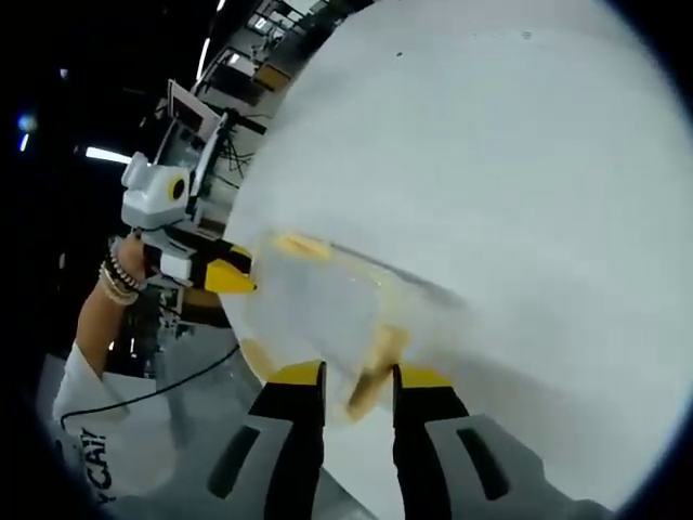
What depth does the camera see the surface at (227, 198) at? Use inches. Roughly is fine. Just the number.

86

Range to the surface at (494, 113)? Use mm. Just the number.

147

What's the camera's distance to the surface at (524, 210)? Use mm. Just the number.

128

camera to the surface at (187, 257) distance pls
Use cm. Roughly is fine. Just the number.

17

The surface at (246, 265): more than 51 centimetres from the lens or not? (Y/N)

N

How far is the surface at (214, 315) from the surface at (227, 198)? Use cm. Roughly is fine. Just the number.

126

